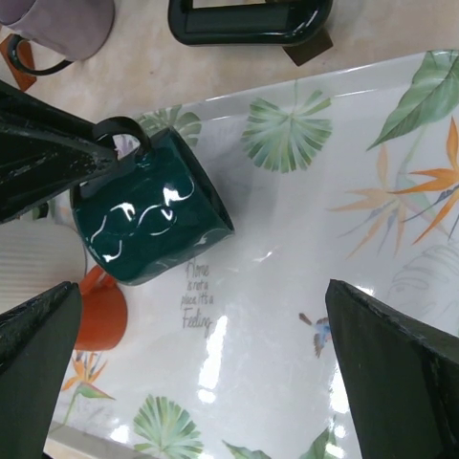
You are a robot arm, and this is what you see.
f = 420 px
For alignment with the green mug at column 150, row 214, the direction of travel is left.
The distance separating the tray at column 359, row 158 from the fingertips is 7.1 in.
The camera is separated from the green mug at column 150, row 214 by 9.7 in.
